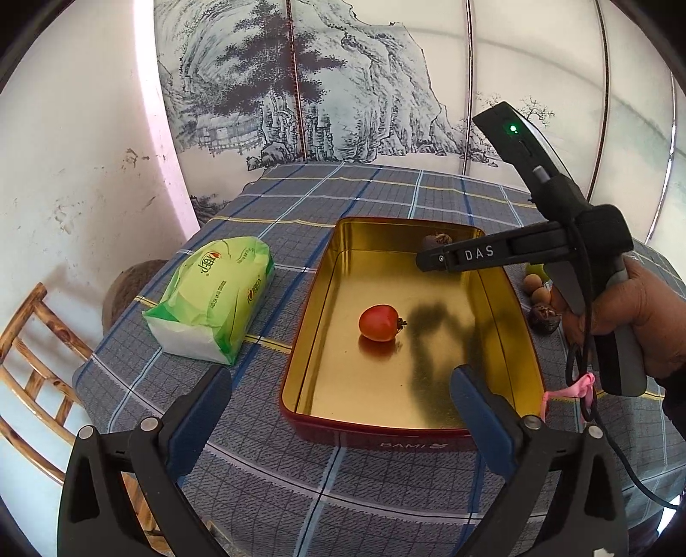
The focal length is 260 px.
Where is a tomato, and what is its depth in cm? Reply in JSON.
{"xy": [380, 324], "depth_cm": 21.0}
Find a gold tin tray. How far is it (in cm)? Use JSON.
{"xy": [463, 318], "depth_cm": 24.4}
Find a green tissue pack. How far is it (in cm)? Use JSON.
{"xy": [206, 310], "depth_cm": 19.6}
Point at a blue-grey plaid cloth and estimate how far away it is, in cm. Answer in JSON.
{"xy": [284, 495], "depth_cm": 13.5}
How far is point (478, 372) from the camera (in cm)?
19.8
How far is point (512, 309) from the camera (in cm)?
19.5
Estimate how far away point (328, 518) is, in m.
0.123
